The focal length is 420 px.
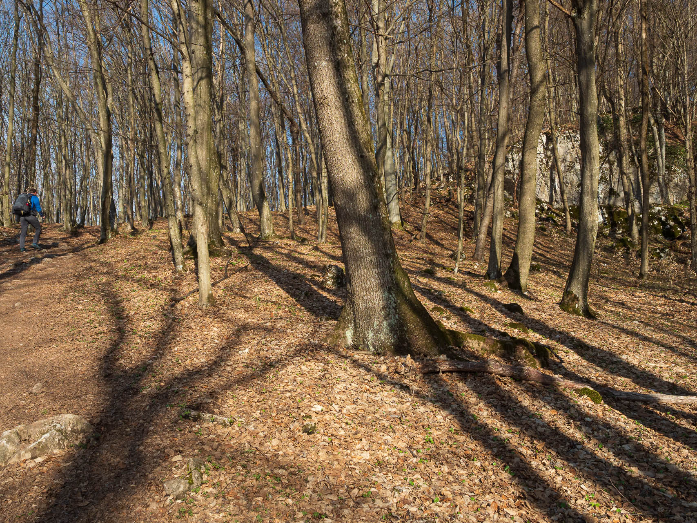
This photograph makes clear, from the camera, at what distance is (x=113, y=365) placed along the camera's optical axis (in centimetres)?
585

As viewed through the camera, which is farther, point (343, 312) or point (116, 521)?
point (343, 312)

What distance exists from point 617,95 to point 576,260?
13.6m

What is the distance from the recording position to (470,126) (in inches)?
569

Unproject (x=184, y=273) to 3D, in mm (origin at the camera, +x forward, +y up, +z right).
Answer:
(9869, -297, -3901)

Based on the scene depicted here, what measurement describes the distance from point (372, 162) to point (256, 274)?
5.34 m

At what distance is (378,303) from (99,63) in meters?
11.4

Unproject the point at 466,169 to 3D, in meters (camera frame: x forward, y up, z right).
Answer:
(24.82, 5.48, 7.02)

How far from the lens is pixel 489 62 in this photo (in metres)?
10.1

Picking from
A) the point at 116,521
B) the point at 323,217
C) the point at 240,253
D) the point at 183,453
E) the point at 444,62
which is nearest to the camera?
the point at 116,521

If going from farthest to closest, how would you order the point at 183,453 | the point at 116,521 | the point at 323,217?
the point at 323,217, the point at 183,453, the point at 116,521

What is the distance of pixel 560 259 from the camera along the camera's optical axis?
1752 cm

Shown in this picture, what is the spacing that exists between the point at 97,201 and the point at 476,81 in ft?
107

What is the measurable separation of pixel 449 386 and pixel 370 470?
187 cm

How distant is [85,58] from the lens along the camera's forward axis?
2001 centimetres

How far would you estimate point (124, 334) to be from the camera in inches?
271

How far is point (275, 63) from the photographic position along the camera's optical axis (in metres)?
17.1

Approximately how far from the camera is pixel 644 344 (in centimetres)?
795

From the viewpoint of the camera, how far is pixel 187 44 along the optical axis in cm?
736

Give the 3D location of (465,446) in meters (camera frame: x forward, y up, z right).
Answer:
(4.27, -1.90, 1.20)

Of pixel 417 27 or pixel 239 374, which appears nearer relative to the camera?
pixel 239 374

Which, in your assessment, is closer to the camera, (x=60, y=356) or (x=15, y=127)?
(x=60, y=356)

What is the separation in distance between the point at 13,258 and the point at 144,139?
960 centimetres
